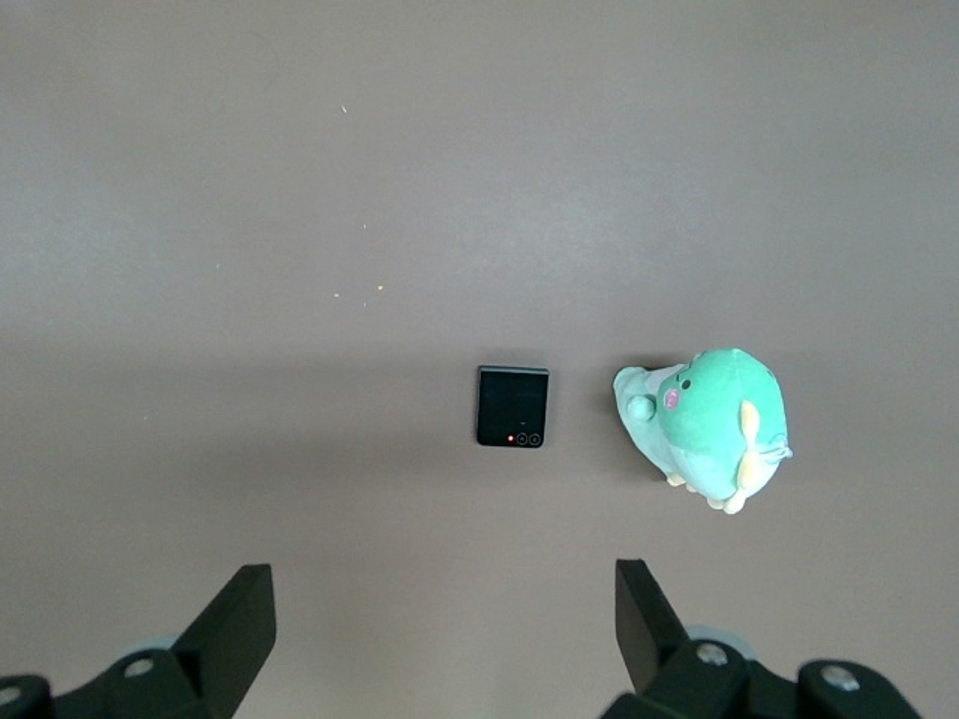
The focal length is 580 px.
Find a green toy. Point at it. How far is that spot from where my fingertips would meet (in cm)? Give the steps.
Where the fingertips would meet: at (444, 573), depth ≈ 16.4 cm
Green toy: at (708, 418), depth ≈ 43.6 cm
Forward = object depth − fingertip depth = 43.6 − 16.4 = 27.2 cm
Right of the fingertips ≈ 18.0 cm
Down from the fingertips ≈ -1.7 cm
Total distance = √(forward² + right² + down²) = √(27.2² + 18.0² + (-1.7)²) = 32.7 cm
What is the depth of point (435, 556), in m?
0.631
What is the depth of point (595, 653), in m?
0.648
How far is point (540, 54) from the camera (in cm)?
56.4
